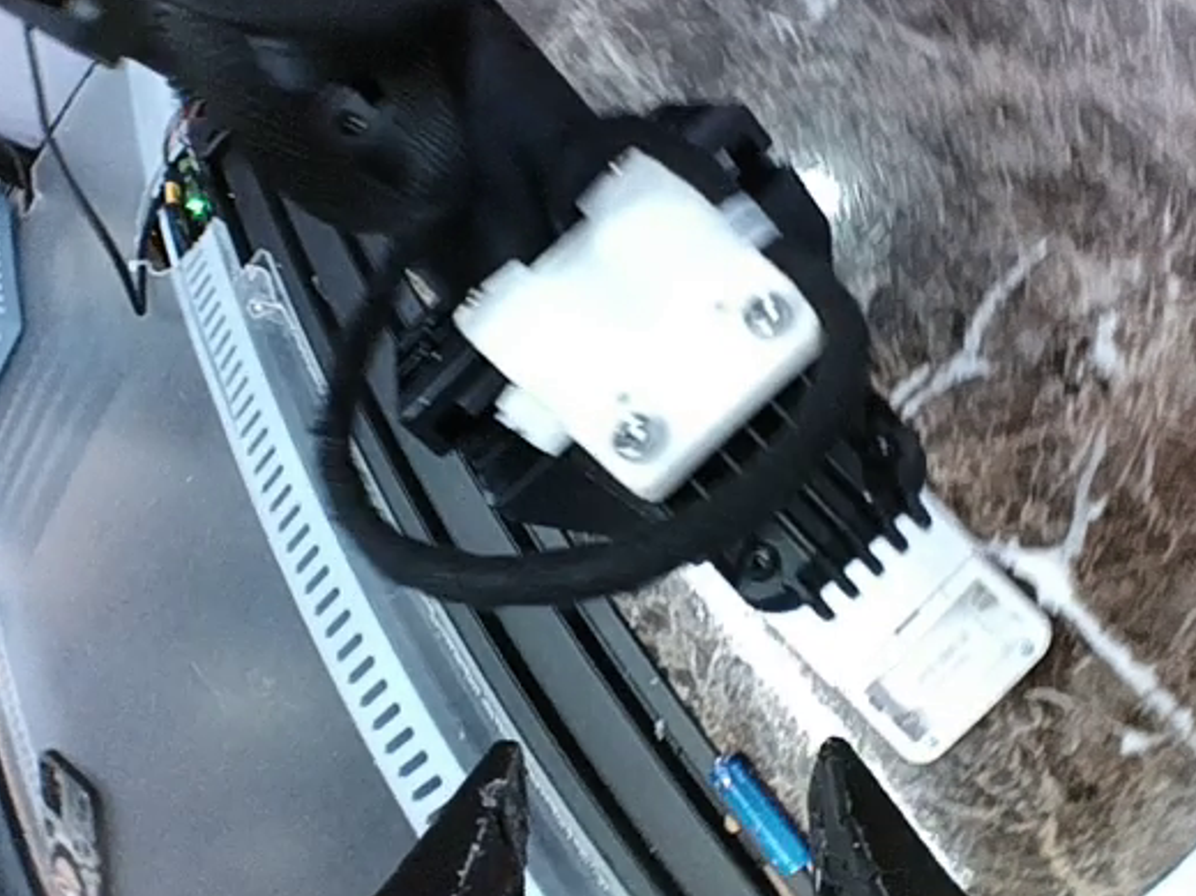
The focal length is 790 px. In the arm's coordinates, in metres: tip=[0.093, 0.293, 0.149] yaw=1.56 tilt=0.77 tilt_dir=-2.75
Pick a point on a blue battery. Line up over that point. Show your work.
Blue battery: pixel (757, 809)
Going straight down, the gripper lands at: (836, 656)
Gap right in the picture: about -0.023 m
Gap up in the picture: about -0.047 m
Picture right, in the arm's axes = (cos(yaw), sin(yaw)) = (cos(1.56), sin(1.56)) = (0.011, 1.000)
Picture up, in the arm's axes = (-sin(yaw), cos(yaw)) = (-1.000, 0.011)
Move = gap right * picture right + gap up * picture up = -0.023 * (0.011, 1.000) + (-0.047) * (-1.000, 0.011) = (0.047, -0.024) m
Goal = tip + move = (0.093, 0.293) + (0.047, -0.024) = (0.140, 0.269) m
Distance to move = sqrt(0.047^2 + (-0.024)^2) = 0.053 m
Lined up before the move (within 0.02 m)? 0.053 >= 0.02, so no
